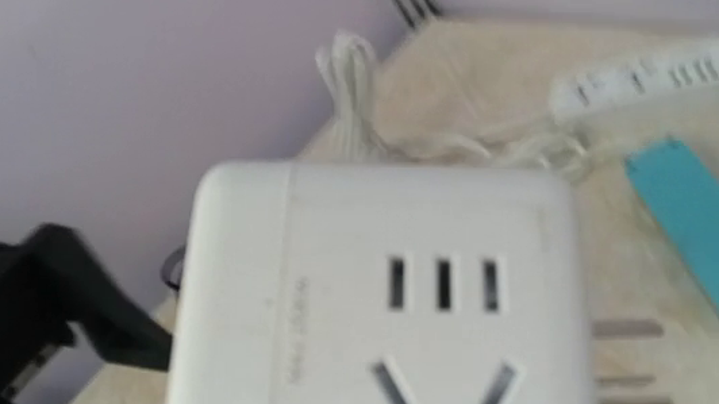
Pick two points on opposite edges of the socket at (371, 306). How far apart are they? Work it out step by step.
Real size ≈ 5.3 cm
Edge pixels: (180, 306), (584, 306)
Apparent size = 584 - 180 = 404 px
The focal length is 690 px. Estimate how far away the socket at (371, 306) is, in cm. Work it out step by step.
Depth = focal length · real size / apparent size = 690 · 5.3 / 404 = 9.1 cm
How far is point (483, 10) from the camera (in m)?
0.864
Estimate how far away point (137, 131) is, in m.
0.766
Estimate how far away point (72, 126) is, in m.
0.723
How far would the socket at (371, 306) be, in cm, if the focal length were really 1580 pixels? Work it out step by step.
Depth = focal length · real size / apparent size = 1580 · 5.3 / 404 = 20.7 cm
